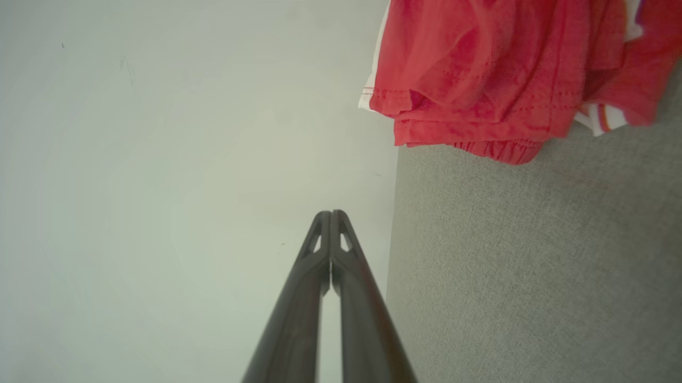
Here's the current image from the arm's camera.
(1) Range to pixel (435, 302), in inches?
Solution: 11.6 in
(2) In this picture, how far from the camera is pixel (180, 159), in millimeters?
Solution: 596 mm
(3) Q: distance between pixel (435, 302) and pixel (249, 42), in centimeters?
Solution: 57.1 cm
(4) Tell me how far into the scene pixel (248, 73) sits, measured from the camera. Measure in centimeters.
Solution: 53.2 cm
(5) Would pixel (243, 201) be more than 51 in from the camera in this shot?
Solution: no
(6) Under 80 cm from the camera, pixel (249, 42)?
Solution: yes
